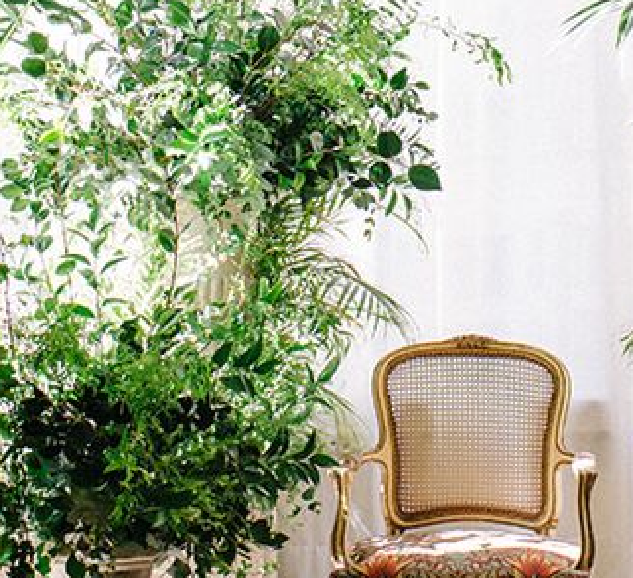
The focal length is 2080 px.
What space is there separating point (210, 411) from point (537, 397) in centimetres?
128

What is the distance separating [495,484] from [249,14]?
1377mm

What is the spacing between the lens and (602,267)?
596 cm

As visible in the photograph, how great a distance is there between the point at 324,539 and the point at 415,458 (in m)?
0.73

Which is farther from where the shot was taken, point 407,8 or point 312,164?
point 407,8

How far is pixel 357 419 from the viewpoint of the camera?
19.6ft

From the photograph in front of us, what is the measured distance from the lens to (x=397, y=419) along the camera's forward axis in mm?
5420

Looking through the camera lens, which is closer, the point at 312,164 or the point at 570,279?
the point at 312,164

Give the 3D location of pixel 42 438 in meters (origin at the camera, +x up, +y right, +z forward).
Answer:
(-0.31, -0.56, 4.31)

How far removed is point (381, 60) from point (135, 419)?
4.54ft

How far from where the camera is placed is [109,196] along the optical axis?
4.86 m

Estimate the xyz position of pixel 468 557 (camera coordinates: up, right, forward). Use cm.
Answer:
(-63, 36, 486)

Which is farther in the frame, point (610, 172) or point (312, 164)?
point (610, 172)

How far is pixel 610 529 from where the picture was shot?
601 cm

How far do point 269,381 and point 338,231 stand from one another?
4.03 ft

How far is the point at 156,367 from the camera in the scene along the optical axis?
434 centimetres

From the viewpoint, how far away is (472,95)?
5.96 metres

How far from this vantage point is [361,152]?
16.6 feet

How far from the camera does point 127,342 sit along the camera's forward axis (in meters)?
4.40

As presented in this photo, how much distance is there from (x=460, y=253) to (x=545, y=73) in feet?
1.87

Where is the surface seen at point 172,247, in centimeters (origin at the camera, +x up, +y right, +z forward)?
(10, -33, 485)
